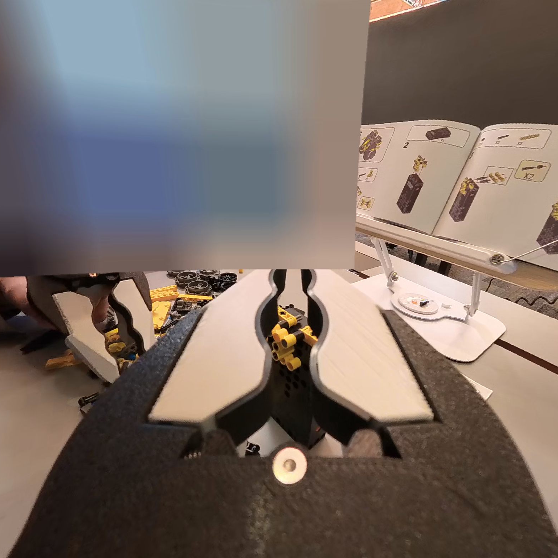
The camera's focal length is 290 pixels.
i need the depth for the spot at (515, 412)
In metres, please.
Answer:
0.275 metres.
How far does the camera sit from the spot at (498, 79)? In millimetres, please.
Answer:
301 millimetres.
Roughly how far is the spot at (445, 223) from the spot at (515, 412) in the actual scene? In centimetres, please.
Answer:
21.1 centimetres.
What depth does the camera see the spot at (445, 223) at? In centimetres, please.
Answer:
31.6 centimetres.
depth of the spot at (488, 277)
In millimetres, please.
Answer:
2404 millimetres.
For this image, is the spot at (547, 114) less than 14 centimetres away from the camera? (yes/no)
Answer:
No.
